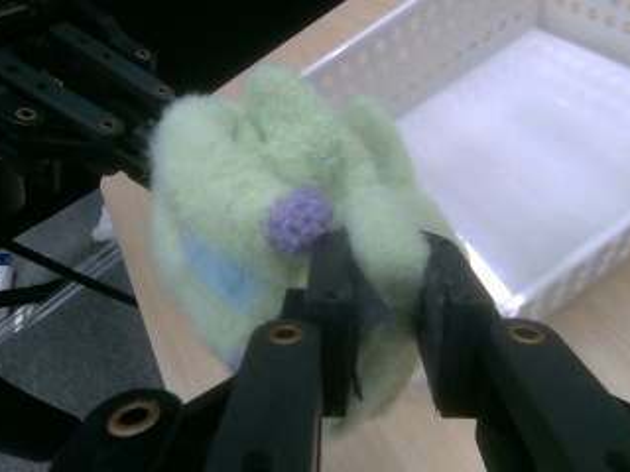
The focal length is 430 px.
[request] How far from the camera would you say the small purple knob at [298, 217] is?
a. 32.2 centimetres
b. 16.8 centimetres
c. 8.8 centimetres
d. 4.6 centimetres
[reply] c
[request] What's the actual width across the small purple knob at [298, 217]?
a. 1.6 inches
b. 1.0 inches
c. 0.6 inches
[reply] c
